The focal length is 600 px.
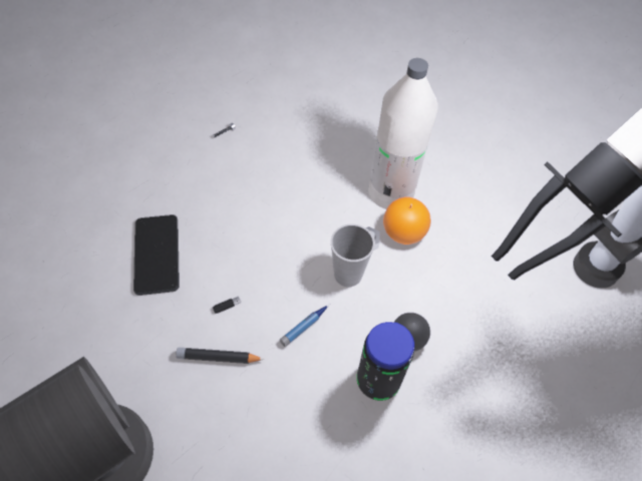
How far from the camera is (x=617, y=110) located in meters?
1.284

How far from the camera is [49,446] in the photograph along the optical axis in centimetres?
53.2

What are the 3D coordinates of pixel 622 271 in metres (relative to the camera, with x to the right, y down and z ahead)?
(0.515, 0.052, 1.032)

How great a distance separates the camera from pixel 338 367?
3.157 ft

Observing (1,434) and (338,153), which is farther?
(338,153)

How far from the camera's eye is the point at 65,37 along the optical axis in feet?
4.450

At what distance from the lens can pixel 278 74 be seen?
1.313 metres

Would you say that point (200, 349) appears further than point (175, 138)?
No

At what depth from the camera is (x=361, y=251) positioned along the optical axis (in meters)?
1.021

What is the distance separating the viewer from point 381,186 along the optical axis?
108.3 cm

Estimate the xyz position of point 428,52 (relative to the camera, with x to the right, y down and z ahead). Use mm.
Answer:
(244, -425, 1365)

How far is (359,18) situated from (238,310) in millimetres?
794

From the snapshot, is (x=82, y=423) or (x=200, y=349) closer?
(x=82, y=423)

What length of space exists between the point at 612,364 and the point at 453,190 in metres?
0.408

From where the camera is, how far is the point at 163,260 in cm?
104.8

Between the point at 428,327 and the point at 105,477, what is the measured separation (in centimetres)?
51.7

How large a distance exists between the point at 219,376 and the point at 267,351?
0.085 m
